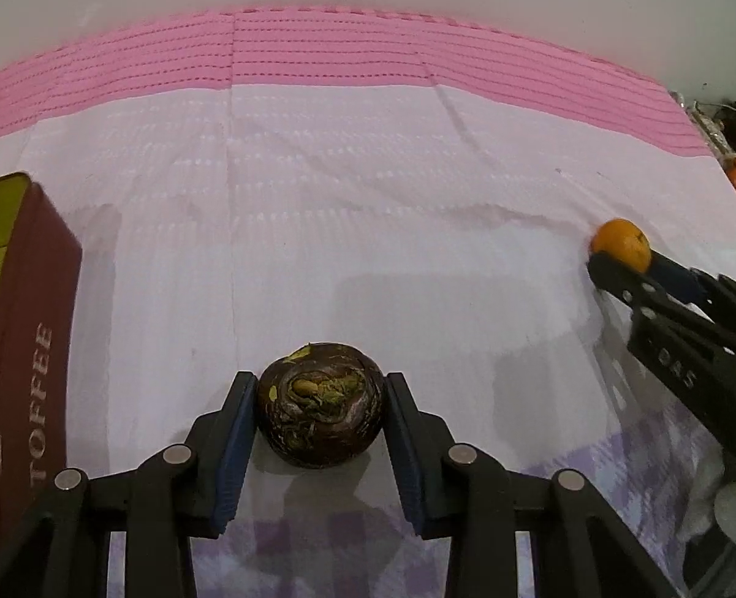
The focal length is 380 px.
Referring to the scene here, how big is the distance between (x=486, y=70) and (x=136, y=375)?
0.337m

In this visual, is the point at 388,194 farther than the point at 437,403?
Yes

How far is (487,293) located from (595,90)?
337 mm

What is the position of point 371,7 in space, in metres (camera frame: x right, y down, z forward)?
(0.013, -0.287, 0.293)

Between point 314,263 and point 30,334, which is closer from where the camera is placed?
point 30,334

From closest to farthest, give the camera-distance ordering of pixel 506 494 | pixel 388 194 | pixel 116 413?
pixel 506 494 < pixel 116 413 < pixel 388 194

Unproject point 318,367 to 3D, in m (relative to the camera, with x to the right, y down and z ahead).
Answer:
(-0.014, 0.020, 0.105)

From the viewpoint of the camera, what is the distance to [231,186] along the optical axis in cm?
17.1

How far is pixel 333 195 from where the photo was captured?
0.178 meters

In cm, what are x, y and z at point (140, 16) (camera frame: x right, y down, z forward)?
(-20.8, -27.2, 23.6)

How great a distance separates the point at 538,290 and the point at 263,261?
131 millimetres

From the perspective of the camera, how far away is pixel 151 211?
157 millimetres

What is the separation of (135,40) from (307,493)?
36.8 cm

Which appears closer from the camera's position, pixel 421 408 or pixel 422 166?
pixel 421 408

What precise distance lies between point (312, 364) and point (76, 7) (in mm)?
402

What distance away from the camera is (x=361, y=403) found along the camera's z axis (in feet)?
0.338

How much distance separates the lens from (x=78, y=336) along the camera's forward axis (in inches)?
4.88

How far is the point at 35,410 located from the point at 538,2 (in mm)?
529

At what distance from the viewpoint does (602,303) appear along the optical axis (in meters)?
0.179

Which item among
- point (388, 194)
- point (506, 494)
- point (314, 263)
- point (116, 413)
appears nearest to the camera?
point (506, 494)

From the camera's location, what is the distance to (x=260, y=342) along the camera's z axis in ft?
0.459

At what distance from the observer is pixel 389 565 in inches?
4.34

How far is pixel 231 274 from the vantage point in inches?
5.94
